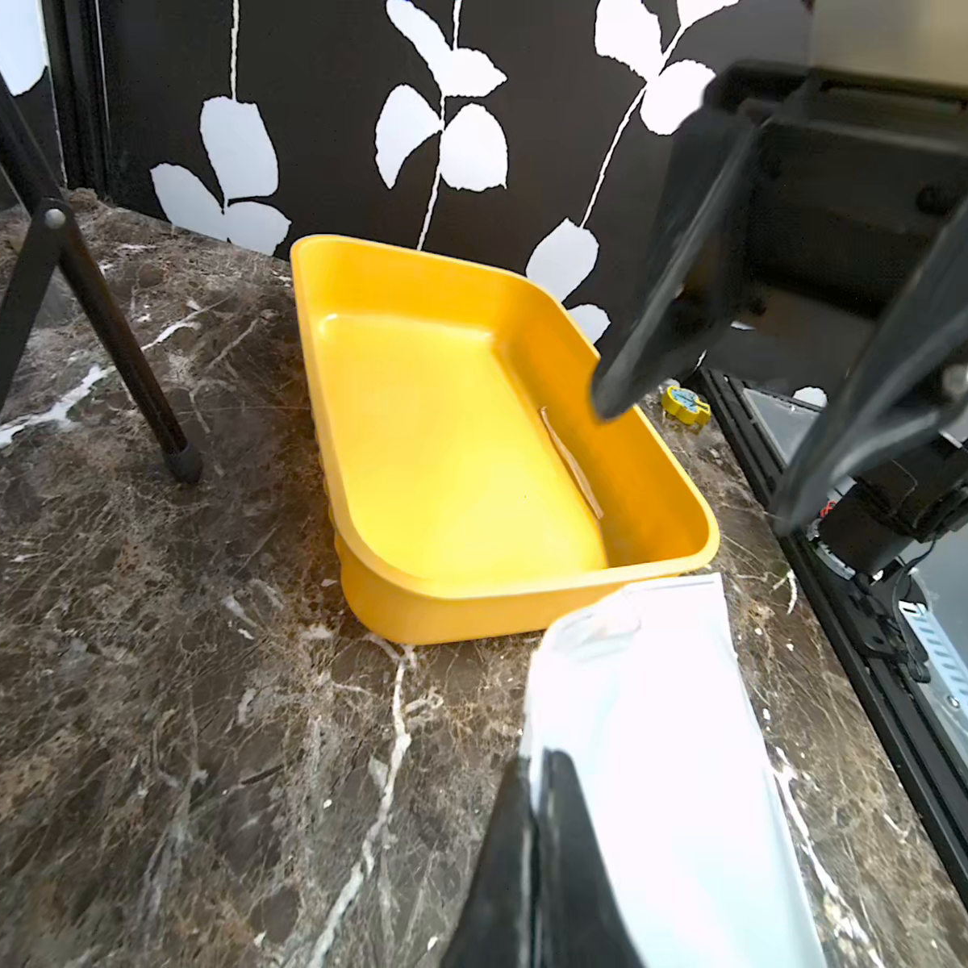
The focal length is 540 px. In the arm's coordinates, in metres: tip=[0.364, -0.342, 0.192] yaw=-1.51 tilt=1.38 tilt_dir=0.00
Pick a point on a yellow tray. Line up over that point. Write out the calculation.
Yellow tray: at (502, 506)
Going straight down, the gripper lands: below the picture
Offset right in the picture ≈ 0.033 m
Offset up in the picture ≈ 0.262 m
Picture right, in the arm's axes = (cos(yaw), sin(yaw)) = (cos(-1.51), sin(-1.51)) = (0.061, -0.998)
Picture up, in the arm's axes = (-sin(yaw), cos(yaw)) = (0.998, 0.061)
Move = offset right × picture right + offset up × picture up = 0.033 × (0.061, -0.998) + 0.262 × (0.998, 0.061) = (0.263, -0.017) m
Target = tip + move = (0.364, -0.342) + (0.263, -0.017) = (0.627, -0.359) m
Distance to move = √(0.263² + (-0.017)²) = 0.264 m
Already lined up (within 0.02 m)? 0.264 ≥ 0.02, so no
